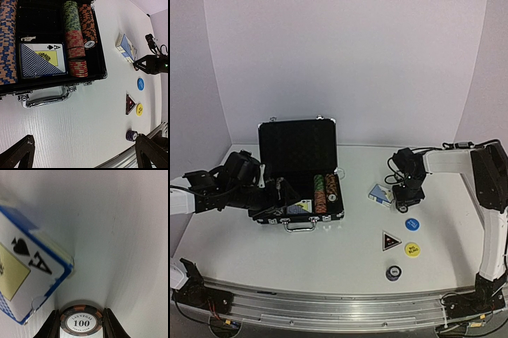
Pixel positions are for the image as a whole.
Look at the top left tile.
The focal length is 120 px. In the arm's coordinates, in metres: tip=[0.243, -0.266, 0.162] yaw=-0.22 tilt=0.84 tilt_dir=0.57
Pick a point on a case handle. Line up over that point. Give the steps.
Case handle: at (45, 99)
Where the gripper would land: (35, 115)
Error right in the image ≈ 0.019 m
Error up in the image ≈ 0.033 m
Image right, in the arm's axes = (cos(yaw), sin(yaw)) = (cos(-0.22), sin(-0.22)) = (0.976, -0.218)
Image up, in the arm's axes = (-sin(yaw), cos(yaw)) = (0.218, 0.976)
Move = error right * image right + error up * image up = 0.019 * (0.976, -0.218) + 0.033 * (0.218, 0.976) = (0.026, 0.028) m
Goal = tip + move = (0.243, -0.266) + (0.026, 0.028) = (0.269, -0.238) m
Length of the move = sqrt(0.026^2 + 0.028^2) = 0.038 m
Lined up before moving (within 0.02 m)? 0.038 >= 0.02, so no
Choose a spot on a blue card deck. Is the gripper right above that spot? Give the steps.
Blue card deck: at (41, 59)
Where the gripper would land: (35, 115)
Error right in the image ≈ 0.001 m
Error up in the image ≈ 0.107 m
Image right, in the arm's axes = (cos(yaw), sin(yaw)) = (cos(-0.22), sin(-0.22)) = (0.976, -0.218)
Image up, in the arm's axes = (-sin(yaw), cos(yaw)) = (0.218, 0.976)
Move = error right * image right + error up * image up = 0.001 * (0.976, -0.218) + 0.107 * (0.218, 0.976) = (0.024, 0.104) m
Goal = tip + move = (0.243, -0.266) + (0.024, 0.104) = (0.267, -0.162) m
Length of the move = sqrt(0.024^2 + 0.104^2) = 0.107 m
Lined up (within 0.02 m)? 0.107 >= 0.02, so no
